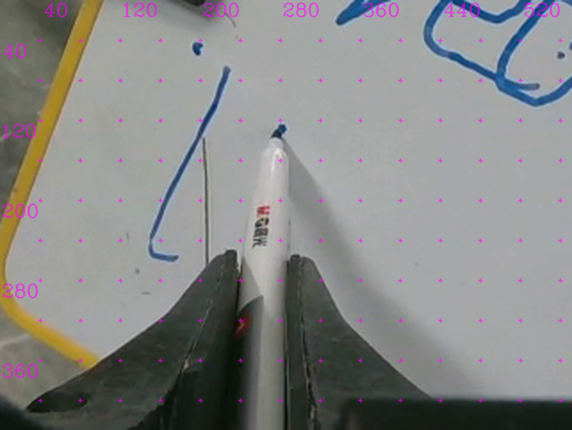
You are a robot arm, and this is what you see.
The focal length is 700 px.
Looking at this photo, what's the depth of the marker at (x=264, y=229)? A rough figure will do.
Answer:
6 inches
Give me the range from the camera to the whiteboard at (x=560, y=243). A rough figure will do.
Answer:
7 inches
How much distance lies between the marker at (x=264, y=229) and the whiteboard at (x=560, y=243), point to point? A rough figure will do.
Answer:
3 inches
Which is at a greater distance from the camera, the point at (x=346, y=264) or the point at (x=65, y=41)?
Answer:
the point at (x=65, y=41)
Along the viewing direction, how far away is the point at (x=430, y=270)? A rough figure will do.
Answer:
8 inches
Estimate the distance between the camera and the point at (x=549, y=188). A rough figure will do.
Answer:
7 inches
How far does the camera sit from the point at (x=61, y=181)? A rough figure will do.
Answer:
9 inches
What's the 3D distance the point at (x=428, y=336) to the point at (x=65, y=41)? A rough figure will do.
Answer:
15 inches
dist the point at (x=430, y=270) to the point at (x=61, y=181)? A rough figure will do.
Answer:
5 inches
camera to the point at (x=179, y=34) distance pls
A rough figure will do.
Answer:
8 inches
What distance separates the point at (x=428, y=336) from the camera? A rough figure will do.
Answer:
8 inches
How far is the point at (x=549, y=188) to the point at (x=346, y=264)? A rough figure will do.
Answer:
2 inches
